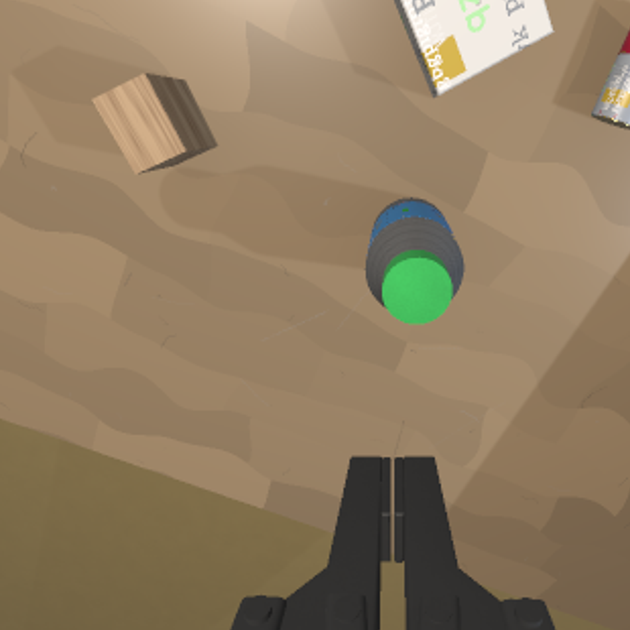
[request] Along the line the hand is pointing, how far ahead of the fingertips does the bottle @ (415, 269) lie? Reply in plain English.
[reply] The forward distance from the fingertips along the gripper's axis to the bottle @ (415, 269) is 9.7 centimeters.
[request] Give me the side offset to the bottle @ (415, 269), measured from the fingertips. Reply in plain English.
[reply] The sideways correction needed to align the end effector with the bottle @ (415, 269) is 0.9 centimeters to the right.
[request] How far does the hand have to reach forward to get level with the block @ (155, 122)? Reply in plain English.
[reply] The gripper's remaining advance to be level with the block @ (155, 122) is 15.3 centimeters.
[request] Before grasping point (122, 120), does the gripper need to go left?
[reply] Yes.
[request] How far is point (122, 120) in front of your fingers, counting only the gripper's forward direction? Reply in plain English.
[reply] Along the gripper's pointing direction, point (122, 120) lies ahead of the fingertips by 15.3 centimeters.
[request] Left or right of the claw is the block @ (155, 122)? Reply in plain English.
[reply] To bring the tool in line with the block @ (155, 122), nudge it left.
